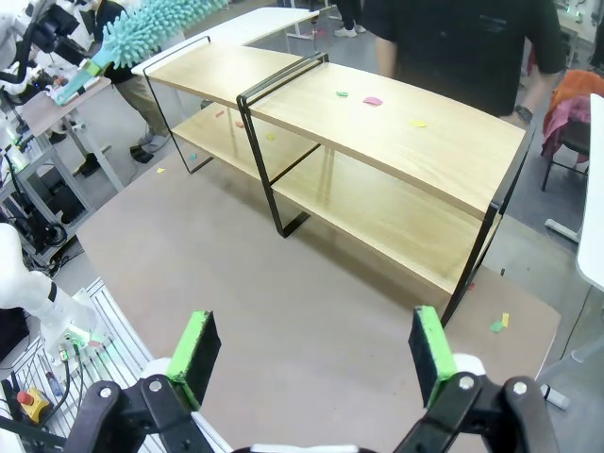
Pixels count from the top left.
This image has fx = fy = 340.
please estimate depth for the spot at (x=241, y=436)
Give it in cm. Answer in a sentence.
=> Its depth is about 52.3 cm.
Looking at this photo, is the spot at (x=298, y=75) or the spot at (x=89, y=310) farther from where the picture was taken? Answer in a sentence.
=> The spot at (x=89, y=310) is the farther one.
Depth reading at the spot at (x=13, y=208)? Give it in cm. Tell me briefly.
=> Close to 199.1 cm.
